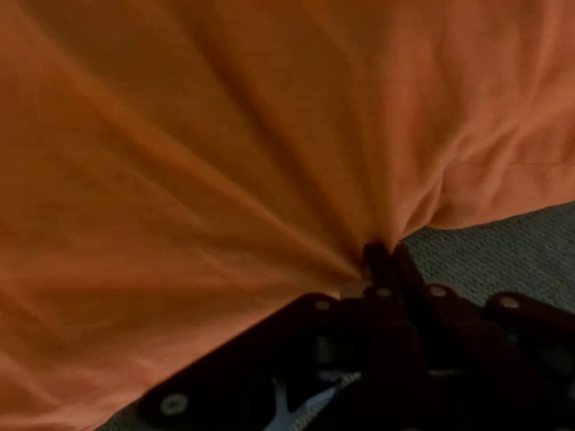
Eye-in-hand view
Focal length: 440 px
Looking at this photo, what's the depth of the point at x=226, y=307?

0.173 metres.

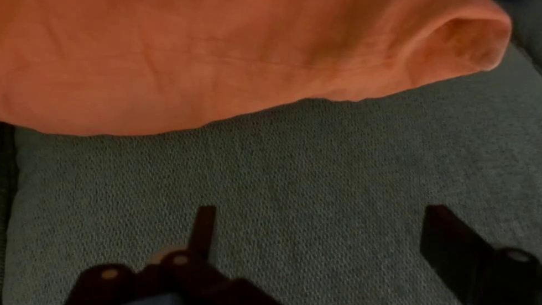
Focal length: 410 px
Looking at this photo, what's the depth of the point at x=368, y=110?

0.350 metres.

